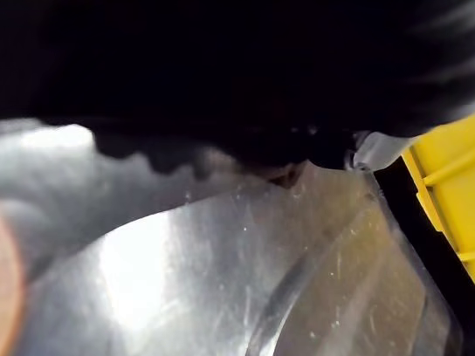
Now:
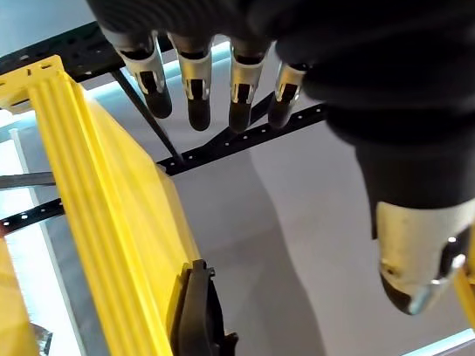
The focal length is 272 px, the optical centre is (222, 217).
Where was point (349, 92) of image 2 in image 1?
on the gripper
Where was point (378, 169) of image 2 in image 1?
on the gripper
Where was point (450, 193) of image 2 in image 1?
on the gripper
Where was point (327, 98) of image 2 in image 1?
on the gripper
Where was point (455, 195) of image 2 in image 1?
on the gripper
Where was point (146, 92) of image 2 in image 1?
moved
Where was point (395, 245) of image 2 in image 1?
moved
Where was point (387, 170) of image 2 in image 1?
on the gripper
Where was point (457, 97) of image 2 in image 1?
on the gripper
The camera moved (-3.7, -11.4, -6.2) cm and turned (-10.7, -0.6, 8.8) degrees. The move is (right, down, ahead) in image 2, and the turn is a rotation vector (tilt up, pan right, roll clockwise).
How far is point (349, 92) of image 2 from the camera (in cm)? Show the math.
Same point in image 1: it moves with the camera, so can't triangulate
Estimated depth ≈ 5.7 cm
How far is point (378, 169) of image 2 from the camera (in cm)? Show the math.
Same point in image 1: it moves with the camera, so can't triangulate
Estimated depth ≈ 6.3 cm
